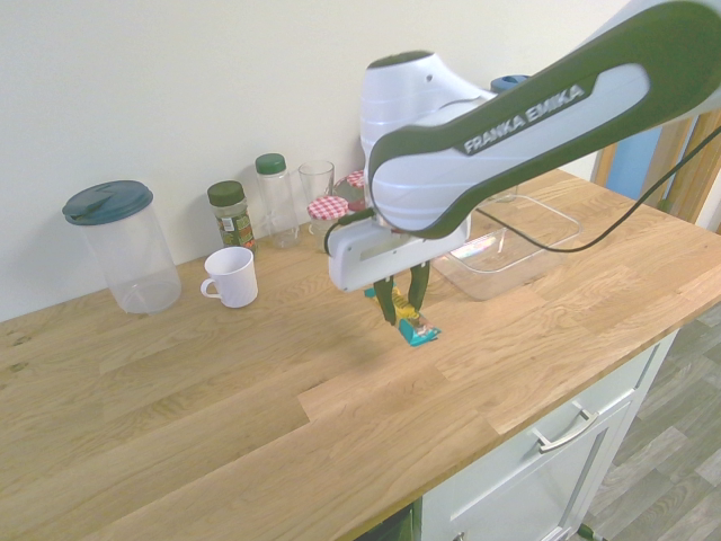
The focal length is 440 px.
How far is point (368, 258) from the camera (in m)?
0.541
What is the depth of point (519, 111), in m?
0.292
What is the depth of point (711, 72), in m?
0.244
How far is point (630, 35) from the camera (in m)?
0.248
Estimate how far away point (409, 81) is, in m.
0.422
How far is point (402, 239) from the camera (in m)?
0.535
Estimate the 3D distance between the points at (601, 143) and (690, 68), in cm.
5.6
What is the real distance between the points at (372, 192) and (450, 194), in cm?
7.3
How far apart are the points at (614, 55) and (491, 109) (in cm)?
7.6
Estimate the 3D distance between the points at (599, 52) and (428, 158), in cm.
12.7
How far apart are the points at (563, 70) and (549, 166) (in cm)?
6.0
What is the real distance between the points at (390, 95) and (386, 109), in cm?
1.4
